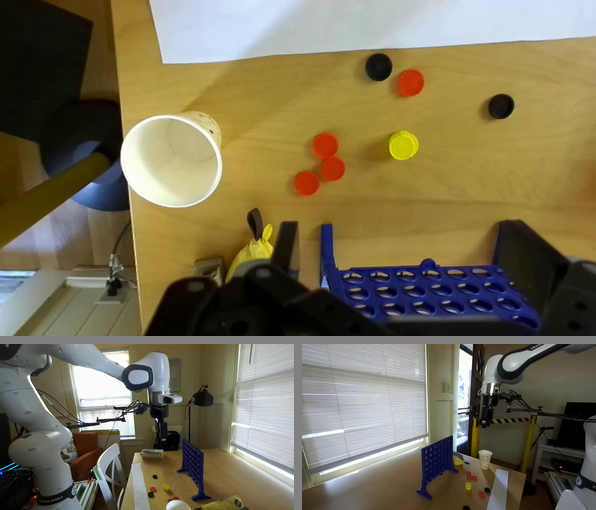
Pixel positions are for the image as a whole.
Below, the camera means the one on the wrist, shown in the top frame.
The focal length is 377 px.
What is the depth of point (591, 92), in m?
0.482
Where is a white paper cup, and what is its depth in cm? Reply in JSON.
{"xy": [172, 161], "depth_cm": 44.2}
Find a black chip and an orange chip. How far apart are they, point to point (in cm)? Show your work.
Black chip: pixel (379, 68), depth ≈ 44.2 cm
Orange chip: pixel (306, 183), depth ≈ 48.6 cm
Gap in the image plane ≈ 16.2 cm
Depth gap = 48.6 - 44.2 = 4.4 cm
Total distance = √(gap in the image plane² + depth gap²) = √(16.2² + 4.4²) = 16.8 cm
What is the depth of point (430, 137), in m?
0.485
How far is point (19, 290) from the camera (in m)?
1.191
